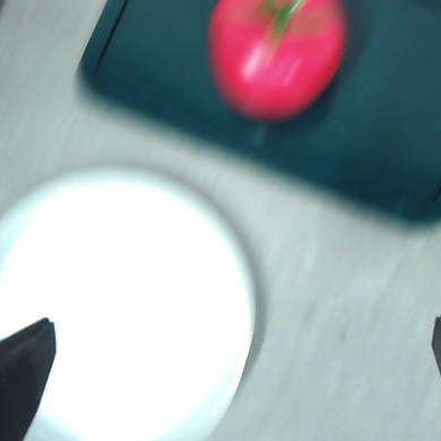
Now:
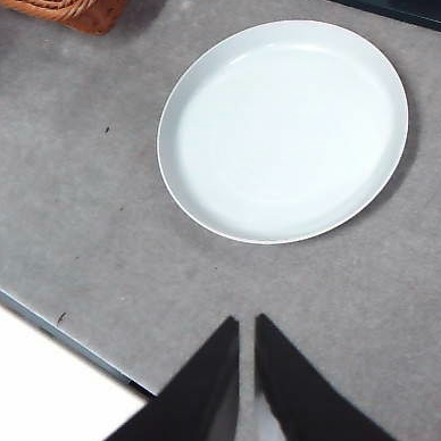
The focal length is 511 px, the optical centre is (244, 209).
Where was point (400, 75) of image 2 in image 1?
[244, 245]
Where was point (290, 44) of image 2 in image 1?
[115, 200]
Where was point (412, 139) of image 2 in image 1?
[258, 324]
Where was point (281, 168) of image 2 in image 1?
[118, 366]
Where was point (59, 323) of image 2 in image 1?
out of view
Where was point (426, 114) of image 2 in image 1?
[272, 293]
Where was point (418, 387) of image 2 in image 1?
out of view
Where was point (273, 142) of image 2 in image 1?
[106, 332]
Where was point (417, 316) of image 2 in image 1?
out of view
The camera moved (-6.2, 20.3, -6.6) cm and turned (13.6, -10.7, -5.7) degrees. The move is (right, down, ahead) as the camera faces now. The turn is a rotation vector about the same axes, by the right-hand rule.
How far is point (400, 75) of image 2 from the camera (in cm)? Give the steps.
Match in image 1: (244, 245)
Lens distortion: small
Without the rotation = (244, 245) rotated by (-13.6, 10.7, 5.7) degrees = (333, 378)
Parallax in y = 378 − 75 = 303 px
Pixels from centre = 378 − 209 = 169 px
Depth = (focal length × move down − pixels from centre × move ahead) / parallax = (511 × 20.3 − 169 × (-6.6)) / 303 = (10373.3 − (-1115.4)) / 303 = 11488.7 / 303 = 37.9 cm
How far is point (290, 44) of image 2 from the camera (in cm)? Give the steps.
Match in image 1: (115, 200)
Lens distortion: small
Without the rotation = (115, 200) rotated by (-13.6, 10.7, 5.7) degrees = (207, 314)
Parallax in y = 314 − 44 = 270 px
Pixels from centre = 314 − 209 = 105 px
Depth = (focal length × move down − pixels from centre × move ahead) / parallax = (511 × 20.3 − 105 × (-6.6)) / 270 = (10373.3 − (-693)) / 270 = 11066.3 / 270 = 41.0 cm
